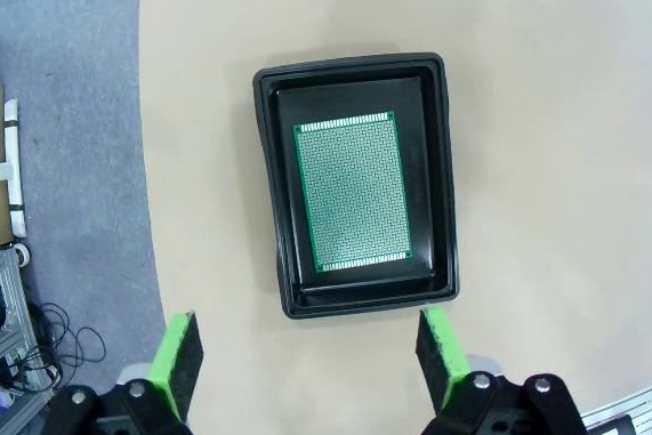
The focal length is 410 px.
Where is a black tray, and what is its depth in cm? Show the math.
Position in the image: (401, 83)
Edge pixels: (346, 58), (377, 308)
Size in pixels = √((377 − 346)² + (308 − 58)²) = 252 px
Physical size ≈ 19.1 cm
Depth = focal length × physical size / size in pixels = 410 × 19.1 / 252 = 31.1 cm
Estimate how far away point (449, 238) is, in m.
0.302
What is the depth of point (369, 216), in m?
0.326
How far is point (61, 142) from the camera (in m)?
1.179
